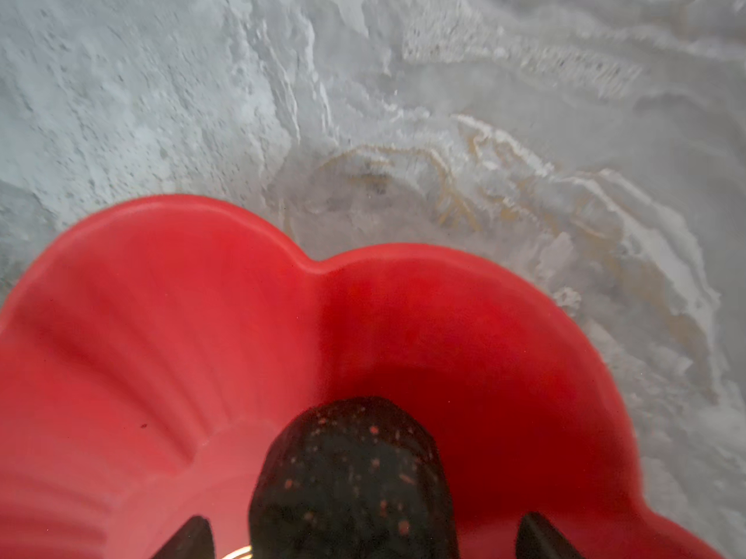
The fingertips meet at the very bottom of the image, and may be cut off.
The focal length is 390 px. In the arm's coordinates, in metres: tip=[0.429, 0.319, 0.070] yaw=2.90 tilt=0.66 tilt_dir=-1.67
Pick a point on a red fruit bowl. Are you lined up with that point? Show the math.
Red fruit bowl: pixel (33, 442)
Going straight down, the gripper lands at: (358, 536)
Offset right in the image ≈ -0.106 m
Offset up in the image ≈ 0.018 m
Image right, in the arm's axes = (cos(yaw), sin(yaw)) = (cos(2.90), sin(2.90)) = (-0.971, 0.239)
Image up, in the arm's axes = (-sin(yaw), cos(yaw)) = (-0.239, -0.971)
Move = offset right * image right + offset up * image up = -0.106 * (-0.971, 0.239) + 0.018 * (-0.239, -0.971) = (0.099, -0.043) m
Goal = tip + move = (0.429, 0.319) + (0.099, -0.043) = (0.528, 0.276) m
Length of the move = sqrt(0.099^2 + (-0.043)^2) = 0.108 m
Lined up (within 0.02 m)? 0.108 >= 0.02, so no
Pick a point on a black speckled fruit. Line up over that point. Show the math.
Black speckled fruit: pixel (352, 525)
Going straight down, the gripper lands at: (358, 536)
Offset right in the image ≈ 0.001 m
Offset up in the image ≈ 0.006 m
Image right, in the arm's axes = (cos(yaw), sin(yaw)) = (cos(2.90), sin(2.90)) = (-0.971, 0.239)
Image up, in the arm's axes = (-sin(yaw), cos(yaw)) = (-0.239, -0.971)
Move = offset right * image right + offset up * image up = 0.001 * (-0.971, 0.239) + 0.006 * (-0.239, -0.971) = (-0.002, -0.006) m
Goal = tip + move = (0.429, 0.319) + (-0.002, -0.006) = (0.427, 0.313) m
Length of the move = sqrt((-0.002)^2 + (-0.006)^2) = 0.006 m
Lined up to begin with (within 0.02 m)? 0.006 < 0.02, so yes
